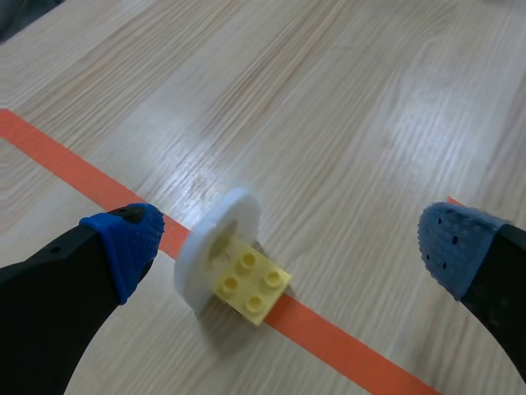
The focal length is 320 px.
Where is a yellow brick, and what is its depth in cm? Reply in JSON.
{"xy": [251, 284], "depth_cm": 17.7}
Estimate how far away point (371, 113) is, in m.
0.257
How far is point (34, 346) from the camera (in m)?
0.064
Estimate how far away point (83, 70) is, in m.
0.280
